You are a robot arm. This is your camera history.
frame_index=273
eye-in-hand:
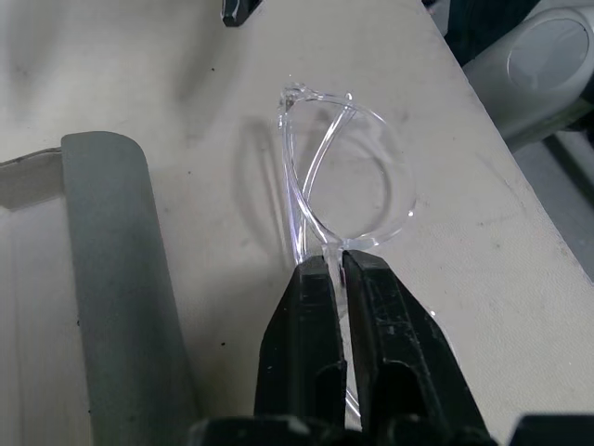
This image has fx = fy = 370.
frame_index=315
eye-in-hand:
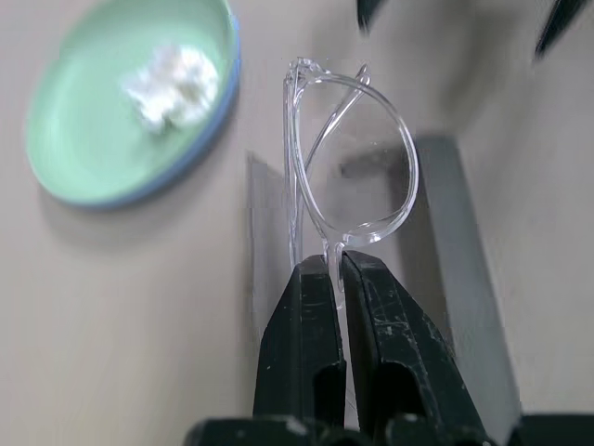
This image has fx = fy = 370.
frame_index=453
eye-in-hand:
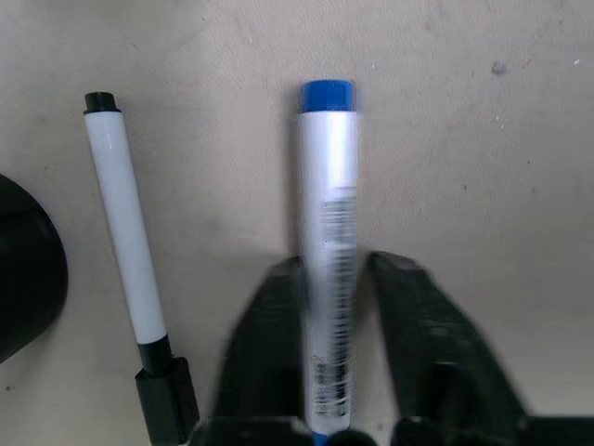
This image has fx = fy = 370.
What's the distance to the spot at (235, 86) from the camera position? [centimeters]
Roughly 9.7cm.

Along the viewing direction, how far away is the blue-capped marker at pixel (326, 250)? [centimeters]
Approximately 9.5cm.

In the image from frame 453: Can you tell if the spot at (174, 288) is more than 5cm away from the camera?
yes

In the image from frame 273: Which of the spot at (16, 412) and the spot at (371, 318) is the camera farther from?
That's the spot at (16, 412).

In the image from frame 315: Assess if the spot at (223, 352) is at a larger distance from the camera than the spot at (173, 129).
no

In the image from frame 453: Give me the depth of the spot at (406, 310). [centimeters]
About 7.4cm.

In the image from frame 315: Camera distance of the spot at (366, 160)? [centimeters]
About 19.4cm from the camera.

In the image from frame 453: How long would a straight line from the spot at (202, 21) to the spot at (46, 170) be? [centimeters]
They're about 6.3cm apart.

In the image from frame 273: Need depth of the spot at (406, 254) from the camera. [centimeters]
Its depth is about 12.8cm.

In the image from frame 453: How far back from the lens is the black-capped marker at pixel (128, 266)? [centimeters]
10.3cm, roughly.

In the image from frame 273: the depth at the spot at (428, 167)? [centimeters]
It's 13.8cm away.

